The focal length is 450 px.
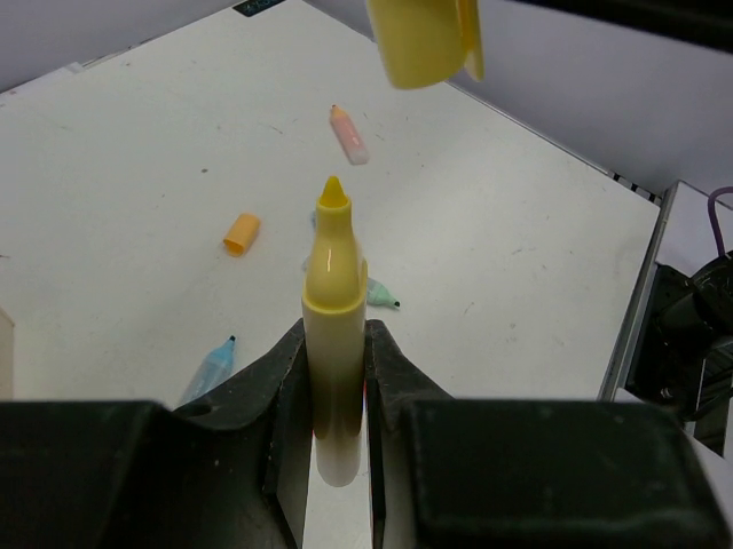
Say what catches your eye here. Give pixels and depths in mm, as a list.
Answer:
- orange cap (242, 232): 447 mm
- uncapped yellow marker (333, 276): 93 mm

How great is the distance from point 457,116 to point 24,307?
570 millimetres

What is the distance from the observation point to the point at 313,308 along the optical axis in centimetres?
9.8

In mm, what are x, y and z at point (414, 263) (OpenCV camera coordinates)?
(61, -16, 492)

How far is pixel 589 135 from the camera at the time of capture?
0.686m

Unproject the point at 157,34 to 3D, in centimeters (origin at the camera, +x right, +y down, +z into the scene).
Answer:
(-28.8, -35.1, 64.0)

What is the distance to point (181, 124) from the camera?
1.745 ft

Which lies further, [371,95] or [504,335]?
[371,95]

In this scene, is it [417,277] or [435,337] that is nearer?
[435,337]

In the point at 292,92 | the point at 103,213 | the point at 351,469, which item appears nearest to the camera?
the point at 351,469

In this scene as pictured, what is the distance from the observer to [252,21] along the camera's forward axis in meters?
0.674

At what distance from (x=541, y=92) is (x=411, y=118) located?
22.1cm

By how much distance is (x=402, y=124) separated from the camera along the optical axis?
24.20 inches

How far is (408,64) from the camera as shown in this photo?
7.9 cm

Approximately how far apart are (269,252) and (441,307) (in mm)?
186

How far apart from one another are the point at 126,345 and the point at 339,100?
16.49 inches

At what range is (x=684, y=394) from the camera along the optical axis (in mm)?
461

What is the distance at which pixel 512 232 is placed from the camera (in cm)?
54.8
